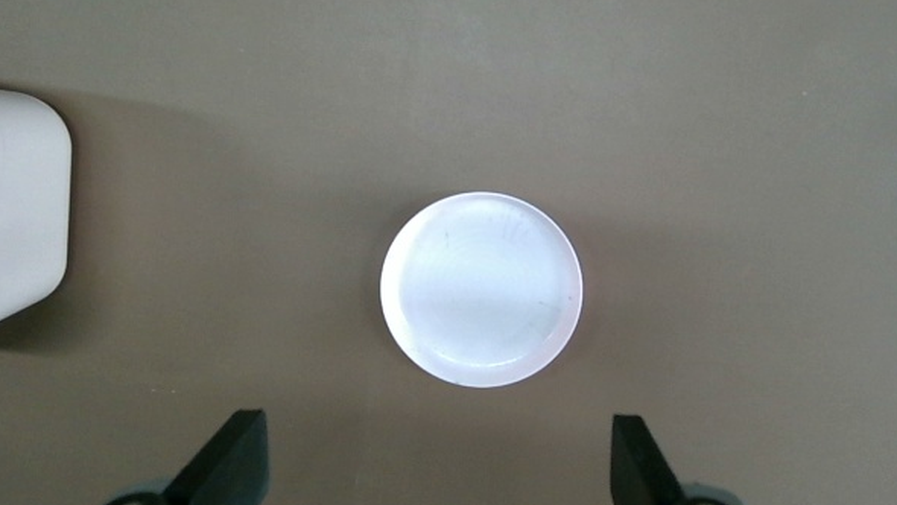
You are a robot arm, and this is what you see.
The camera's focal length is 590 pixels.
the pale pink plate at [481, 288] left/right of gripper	right
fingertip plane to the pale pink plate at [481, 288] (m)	0.39
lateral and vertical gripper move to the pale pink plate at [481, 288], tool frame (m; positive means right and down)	[0.01, 0.05]
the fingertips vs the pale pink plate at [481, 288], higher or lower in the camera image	lower
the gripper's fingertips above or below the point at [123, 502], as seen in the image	above
